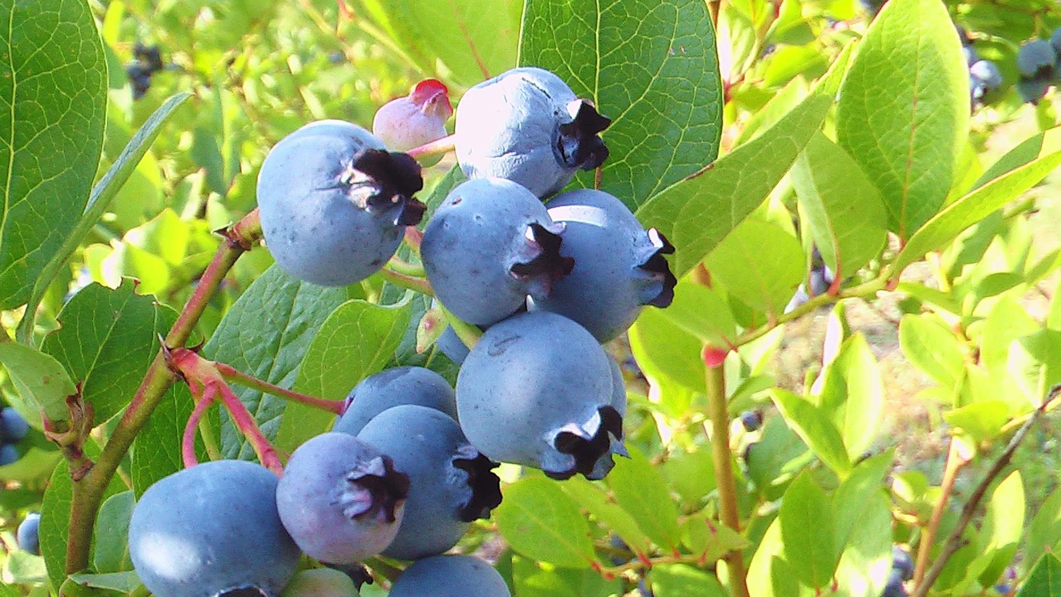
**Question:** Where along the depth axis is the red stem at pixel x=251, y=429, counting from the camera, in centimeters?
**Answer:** 12.7

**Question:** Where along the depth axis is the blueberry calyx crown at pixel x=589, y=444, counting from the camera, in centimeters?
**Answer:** 11.6

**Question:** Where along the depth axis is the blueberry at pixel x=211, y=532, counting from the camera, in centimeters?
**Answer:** 11.7

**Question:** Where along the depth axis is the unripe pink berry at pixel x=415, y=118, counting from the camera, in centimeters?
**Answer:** 14.2

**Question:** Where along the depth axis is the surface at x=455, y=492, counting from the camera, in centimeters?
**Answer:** 12.7

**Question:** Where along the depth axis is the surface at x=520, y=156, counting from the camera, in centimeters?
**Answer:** 12.6

